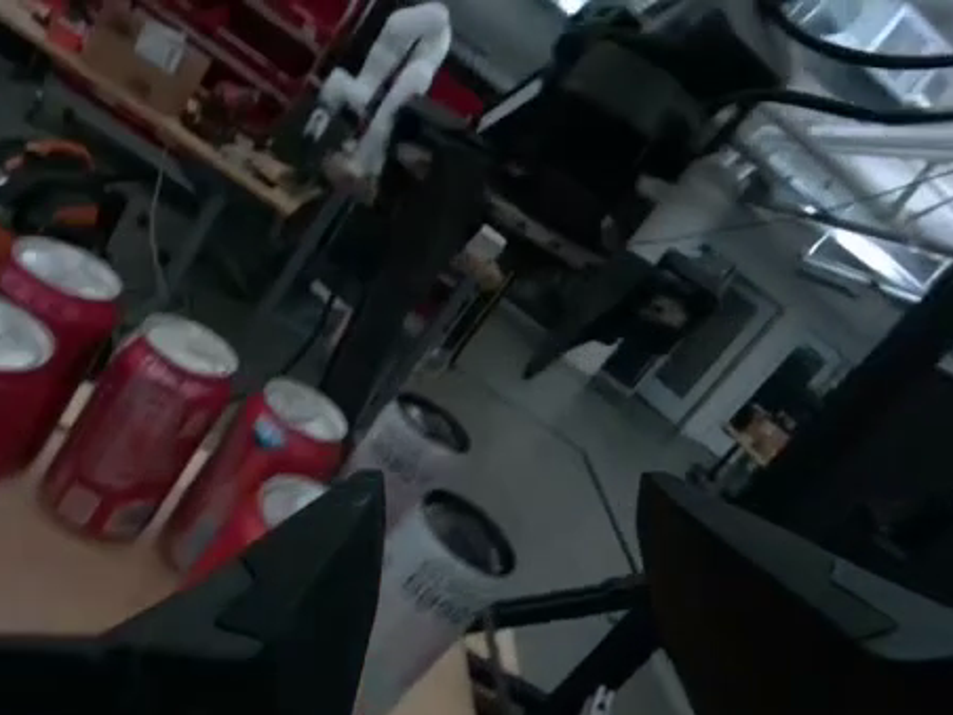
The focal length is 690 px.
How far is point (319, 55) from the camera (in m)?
3.237
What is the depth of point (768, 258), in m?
4.682
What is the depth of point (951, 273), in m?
0.552
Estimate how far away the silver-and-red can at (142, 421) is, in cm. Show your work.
True size ≈ 13.0 cm
Endpoints: (73, 525), (205, 327)
Apparent size = √((205 − 73)² + (525 − 327)²) = 238 px
Depth = focal length × true size ÷ apparent size = 690 × 13.0 ÷ 238 = 37.7 cm
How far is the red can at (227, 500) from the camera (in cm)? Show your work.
True size ≈ 13.3 cm
Endpoints: (168, 560), (329, 399)
Apparent size = √((329 − 168)² + (560 − 399)²) = 228 px
Depth = focal length × true size ÷ apparent size = 690 × 13.3 ÷ 228 = 40.2 cm
